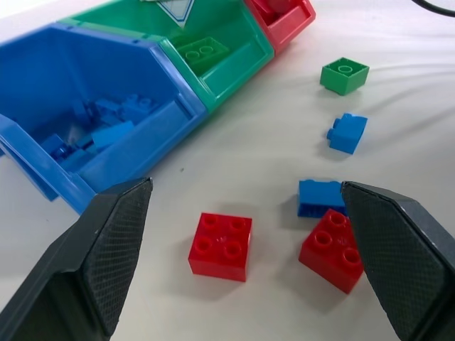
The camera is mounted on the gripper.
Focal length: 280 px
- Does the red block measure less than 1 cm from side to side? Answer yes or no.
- no
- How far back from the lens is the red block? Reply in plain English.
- The red block sits about 15.4 cm away.
